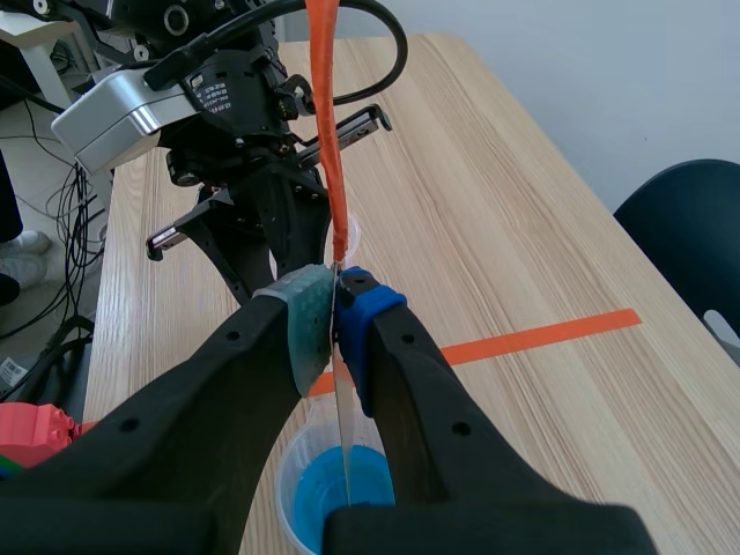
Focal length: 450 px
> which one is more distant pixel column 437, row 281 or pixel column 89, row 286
pixel column 89, row 286
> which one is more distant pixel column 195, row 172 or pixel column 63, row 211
pixel column 63, row 211
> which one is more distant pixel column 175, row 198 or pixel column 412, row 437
pixel column 175, row 198
